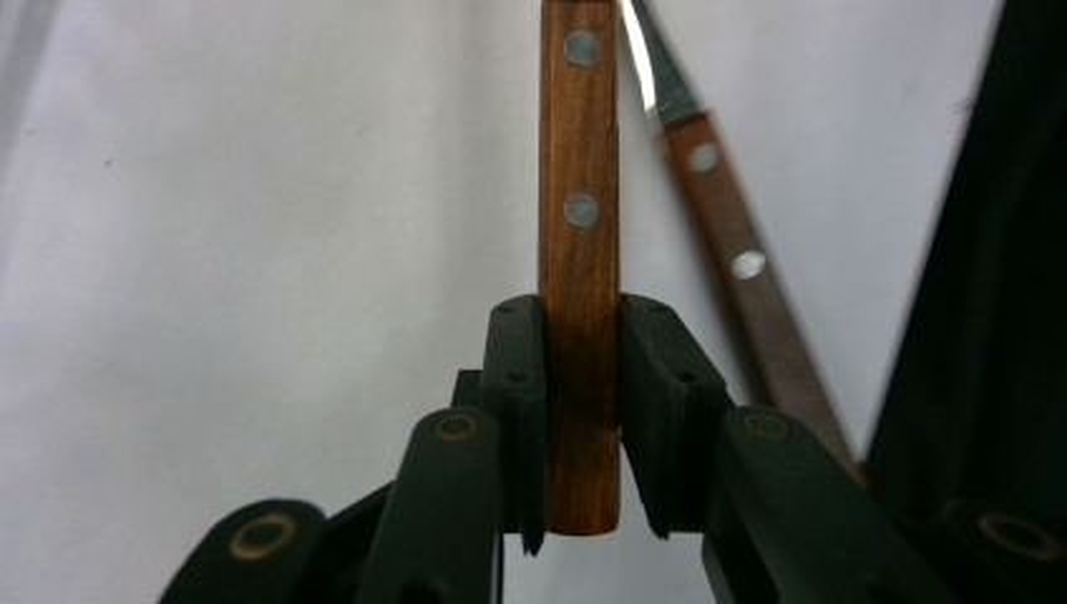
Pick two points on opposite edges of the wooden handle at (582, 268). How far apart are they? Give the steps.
Actual size ~ 1.2 cm
Edge pixels: (539, 268), (617, 268)
Size in pixels = 617 - 539 = 78 px
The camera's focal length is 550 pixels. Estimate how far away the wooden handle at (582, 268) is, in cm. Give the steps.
Depth = focal length * actual size / size in pixels = 550 * 1.2 / 78 = 8.5 cm
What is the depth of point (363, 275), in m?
0.13
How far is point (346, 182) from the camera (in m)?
0.13
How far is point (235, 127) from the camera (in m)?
0.13
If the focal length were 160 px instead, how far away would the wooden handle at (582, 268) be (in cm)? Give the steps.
Depth = focal length * actual size / size in pixels = 160 * 1.2 / 78 = 2.5 cm
